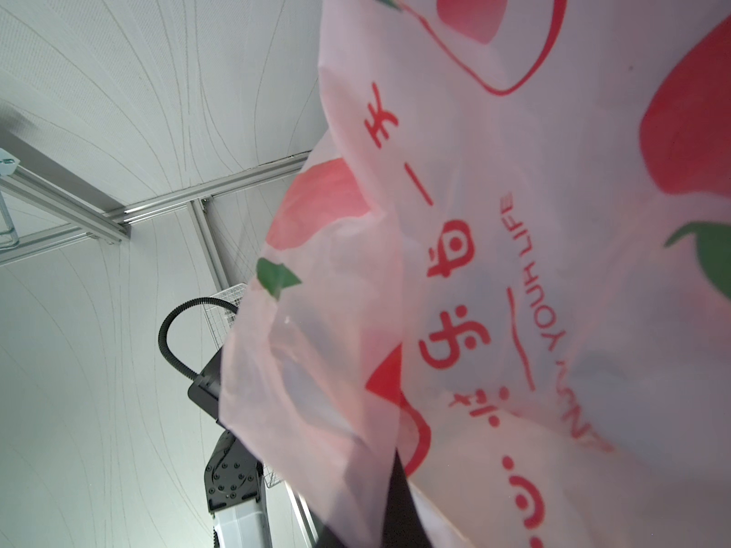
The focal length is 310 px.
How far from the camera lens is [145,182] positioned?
65.5 cm

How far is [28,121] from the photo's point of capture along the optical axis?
1.426 feet

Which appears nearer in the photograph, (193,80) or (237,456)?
(237,456)

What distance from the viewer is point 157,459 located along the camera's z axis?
2.174 feet

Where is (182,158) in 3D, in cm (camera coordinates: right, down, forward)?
(-37.7, -22.4, 63.4)

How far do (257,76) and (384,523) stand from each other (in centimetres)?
62.3

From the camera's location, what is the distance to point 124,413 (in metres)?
0.666

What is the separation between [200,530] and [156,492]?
4.58 inches

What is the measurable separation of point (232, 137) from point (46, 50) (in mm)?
292

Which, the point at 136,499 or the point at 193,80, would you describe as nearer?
the point at 193,80

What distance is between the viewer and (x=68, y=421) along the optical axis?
25.48 inches

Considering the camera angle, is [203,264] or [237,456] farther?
[203,264]

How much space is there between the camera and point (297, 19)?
0.462 m

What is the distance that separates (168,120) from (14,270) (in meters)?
0.498

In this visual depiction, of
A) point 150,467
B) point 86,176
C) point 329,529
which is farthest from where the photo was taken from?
point 150,467

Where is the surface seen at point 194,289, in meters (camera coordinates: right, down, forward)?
(-0.400, 0.033, 0.729)

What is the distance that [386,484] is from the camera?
0.068m

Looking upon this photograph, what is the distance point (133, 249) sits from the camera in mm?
720

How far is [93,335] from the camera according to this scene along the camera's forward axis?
679 millimetres

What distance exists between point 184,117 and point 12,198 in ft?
1.113

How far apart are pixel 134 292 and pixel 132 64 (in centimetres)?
46.9

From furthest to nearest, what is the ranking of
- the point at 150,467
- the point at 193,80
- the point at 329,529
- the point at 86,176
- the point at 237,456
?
the point at 150,467
the point at 86,176
the point at 193,80
the point at 237,456
the point at 329,529

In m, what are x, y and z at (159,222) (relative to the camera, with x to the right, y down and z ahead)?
(-0.490, -0.116, 0.739)
